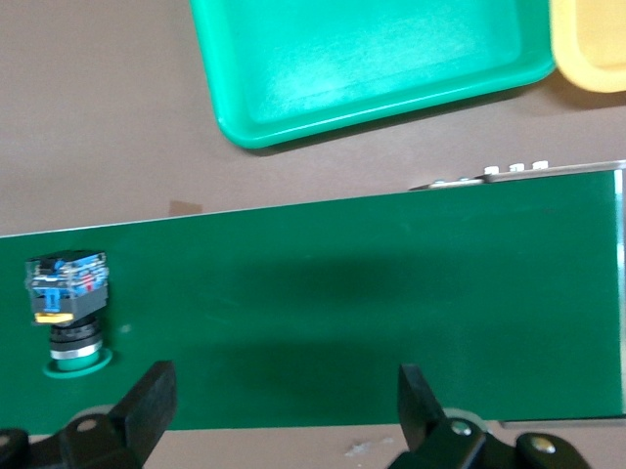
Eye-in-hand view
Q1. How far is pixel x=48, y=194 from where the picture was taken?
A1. 13.3 inches

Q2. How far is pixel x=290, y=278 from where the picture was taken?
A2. 9.6 inches

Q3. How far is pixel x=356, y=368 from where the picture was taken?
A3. 9.6 inches

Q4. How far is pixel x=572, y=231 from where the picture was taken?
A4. 8.8 inches

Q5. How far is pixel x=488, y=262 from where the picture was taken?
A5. 9.0 inches

